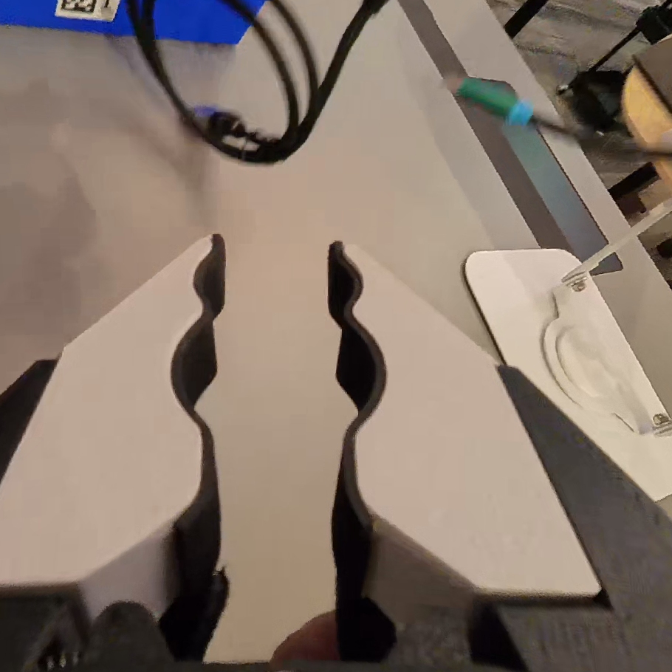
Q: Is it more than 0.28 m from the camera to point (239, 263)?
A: yes
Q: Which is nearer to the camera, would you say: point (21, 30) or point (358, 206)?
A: point (21, 30)
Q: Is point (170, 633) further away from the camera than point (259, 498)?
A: no
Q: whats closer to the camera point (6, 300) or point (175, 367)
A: point (175, 367)
